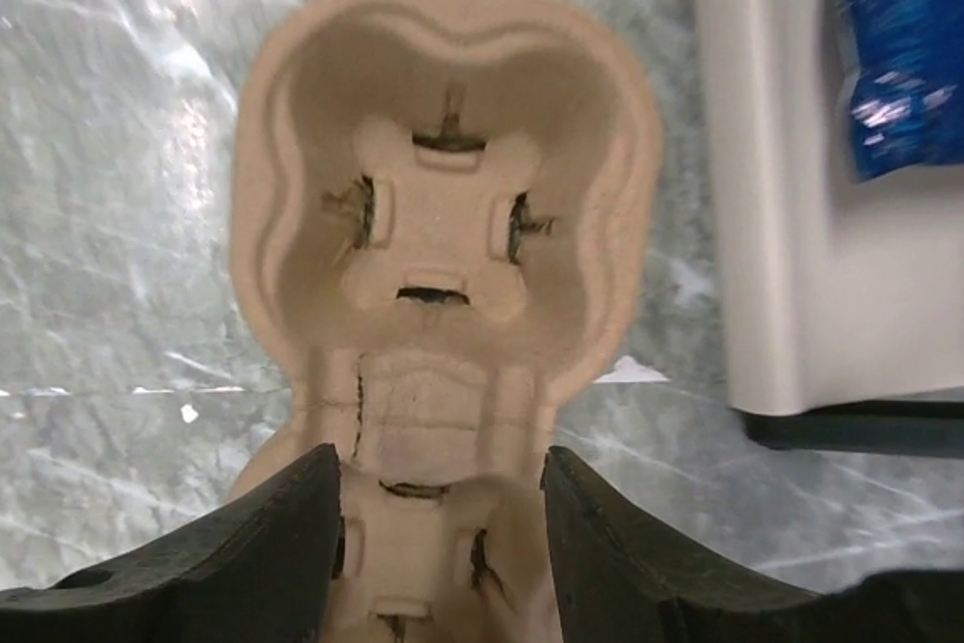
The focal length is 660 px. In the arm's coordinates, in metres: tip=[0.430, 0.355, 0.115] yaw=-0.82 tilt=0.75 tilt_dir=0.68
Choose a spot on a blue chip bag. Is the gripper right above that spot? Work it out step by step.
Blue chip bag: at (917, 108)
Going straight down, the gripper lands at: (439, 432)
Error right in the image ≈ 0.124 m
Error up in the image ≈ 0.085 m
Image right, in the arm's axes = (cos(yaw), sin(yaw)) = (cos(-0.82), sin(-0.82)) = (0.682, -0.731)
Image up, in the arm's axes = (-sin(yaw), cos(yaw)) = (0.731, 0.682)
Move = error right * image right + error up * image up = 0.124 * (0.682, -0.731) + 0.085 * (0.731, 0.682) = (0.147, -0.033) m
New position = tip + move = (0.430, 0.355) + (0.147, -0.033) = (0.577, 0.322) m
Distance to move = sqrt(0.147^2 + (-0.033)^2) = 0.151 m
Lined up (within 0.02 m)? 0.151 >= 0.02, so no
